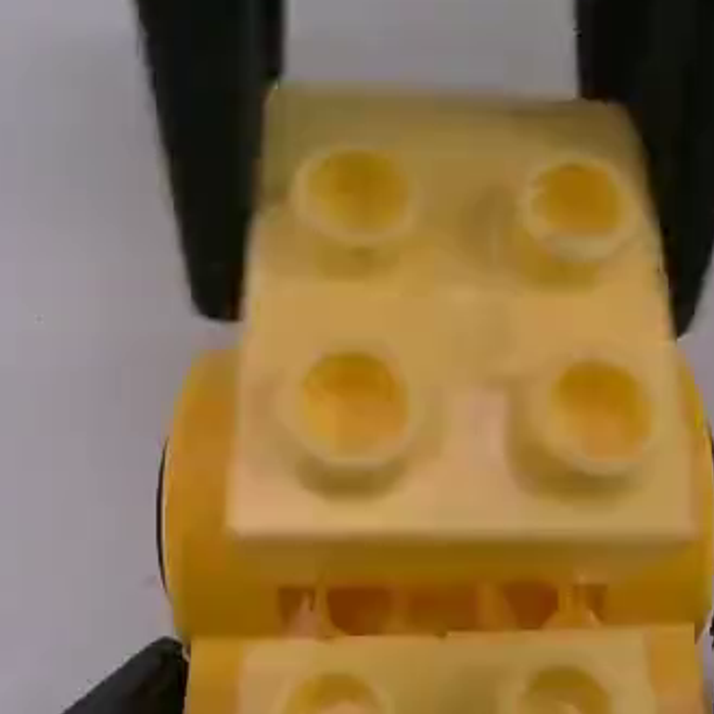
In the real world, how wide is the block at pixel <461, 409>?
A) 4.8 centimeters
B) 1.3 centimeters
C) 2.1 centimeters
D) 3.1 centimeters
D)
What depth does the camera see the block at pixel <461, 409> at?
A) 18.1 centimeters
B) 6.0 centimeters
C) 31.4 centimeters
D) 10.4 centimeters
B)
